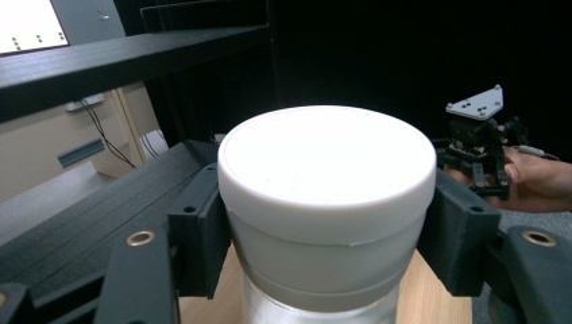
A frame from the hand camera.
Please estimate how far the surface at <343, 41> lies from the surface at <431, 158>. 44.6in
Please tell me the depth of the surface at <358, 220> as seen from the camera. 2.4in
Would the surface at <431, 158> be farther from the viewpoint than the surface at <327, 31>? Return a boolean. false
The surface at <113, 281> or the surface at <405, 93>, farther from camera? the surface at <405, 93>
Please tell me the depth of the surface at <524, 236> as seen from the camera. 2.6in
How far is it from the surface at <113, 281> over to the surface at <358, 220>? 2.0in
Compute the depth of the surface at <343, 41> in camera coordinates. 43.2in
